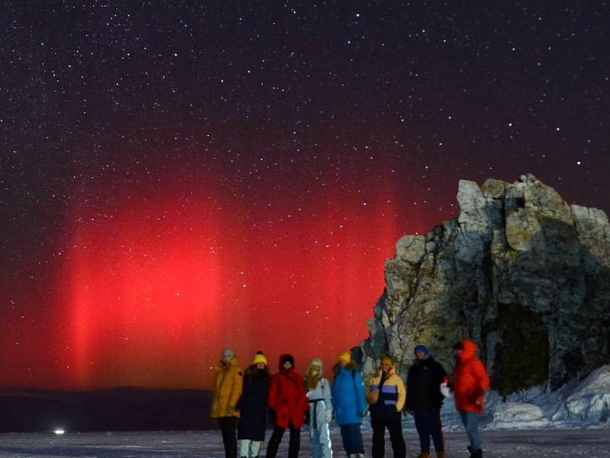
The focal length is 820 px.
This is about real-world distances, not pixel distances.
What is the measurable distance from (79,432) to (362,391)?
179 feet

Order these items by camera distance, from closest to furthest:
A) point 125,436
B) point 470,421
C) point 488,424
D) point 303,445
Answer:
point 470,421 → point 303,445 → point 125,436 → point 488,424

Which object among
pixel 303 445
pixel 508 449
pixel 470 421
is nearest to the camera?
pixel 470 421

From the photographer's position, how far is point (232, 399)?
15.4m

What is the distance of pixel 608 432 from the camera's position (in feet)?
106

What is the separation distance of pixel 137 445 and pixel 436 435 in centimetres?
1588

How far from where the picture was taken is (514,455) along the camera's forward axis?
1840cm

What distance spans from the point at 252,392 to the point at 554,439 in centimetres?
1570

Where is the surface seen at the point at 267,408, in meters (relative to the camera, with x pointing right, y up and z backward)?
(-0.73, -3.51, -16.02)

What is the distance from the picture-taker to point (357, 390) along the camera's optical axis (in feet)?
53.4

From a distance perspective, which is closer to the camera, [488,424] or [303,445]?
[303,445]

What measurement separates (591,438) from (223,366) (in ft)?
54.7

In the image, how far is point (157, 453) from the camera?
22442 mm

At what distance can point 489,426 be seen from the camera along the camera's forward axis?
52.5 metres

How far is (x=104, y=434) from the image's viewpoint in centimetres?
5195

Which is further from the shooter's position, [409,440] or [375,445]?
[409,440]

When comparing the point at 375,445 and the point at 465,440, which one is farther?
the point at 465,440

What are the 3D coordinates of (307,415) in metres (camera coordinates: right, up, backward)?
(0.05, -3.74, -16.47)

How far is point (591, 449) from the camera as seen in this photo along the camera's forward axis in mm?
19425

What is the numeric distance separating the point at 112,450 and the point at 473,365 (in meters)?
14.5

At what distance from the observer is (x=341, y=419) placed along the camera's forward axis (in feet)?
53.2

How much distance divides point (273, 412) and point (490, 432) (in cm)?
3133

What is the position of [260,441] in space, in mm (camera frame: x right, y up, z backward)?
(-881, -4226, -16288)
